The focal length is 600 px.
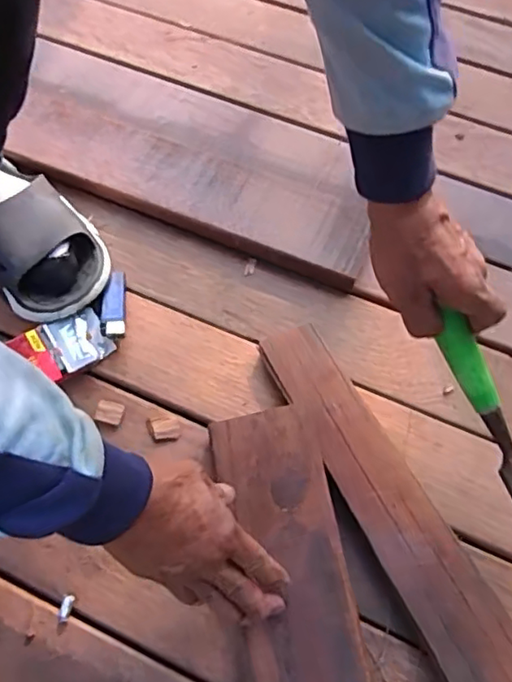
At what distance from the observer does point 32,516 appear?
0.947 ft

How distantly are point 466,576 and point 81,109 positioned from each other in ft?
1.990

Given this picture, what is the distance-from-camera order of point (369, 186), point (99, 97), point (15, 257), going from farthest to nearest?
point (99, 97)
point (15, 257)
point (369, 186)

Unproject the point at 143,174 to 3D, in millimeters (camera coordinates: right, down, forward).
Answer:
(-120, -177, 638)

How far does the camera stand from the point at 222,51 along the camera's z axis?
0.757 meters

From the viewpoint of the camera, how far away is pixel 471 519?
50.7cm

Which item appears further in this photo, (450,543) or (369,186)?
(450,543)

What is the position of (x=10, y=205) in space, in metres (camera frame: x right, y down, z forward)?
(-0.230, -0.127, 0.556)

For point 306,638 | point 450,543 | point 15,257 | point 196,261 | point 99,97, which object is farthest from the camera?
point 99,97

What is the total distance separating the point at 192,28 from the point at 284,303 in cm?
42.3

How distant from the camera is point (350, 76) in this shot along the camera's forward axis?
0.332 metres

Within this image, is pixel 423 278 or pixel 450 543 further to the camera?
pixel 450 543

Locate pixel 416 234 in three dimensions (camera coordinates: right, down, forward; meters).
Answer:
(0.098, -0.066, 0.376)

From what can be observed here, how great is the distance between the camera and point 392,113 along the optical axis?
32.6 cm

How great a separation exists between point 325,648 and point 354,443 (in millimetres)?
160

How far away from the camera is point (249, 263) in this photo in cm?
61.4

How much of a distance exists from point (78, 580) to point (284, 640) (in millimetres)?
168

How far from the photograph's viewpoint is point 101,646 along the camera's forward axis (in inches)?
17.74

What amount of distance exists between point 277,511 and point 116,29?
2.079ft

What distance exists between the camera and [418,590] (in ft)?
1.500

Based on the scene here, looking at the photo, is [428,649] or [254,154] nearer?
[428,649]

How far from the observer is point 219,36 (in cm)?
77.4

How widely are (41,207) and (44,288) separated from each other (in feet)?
0.259
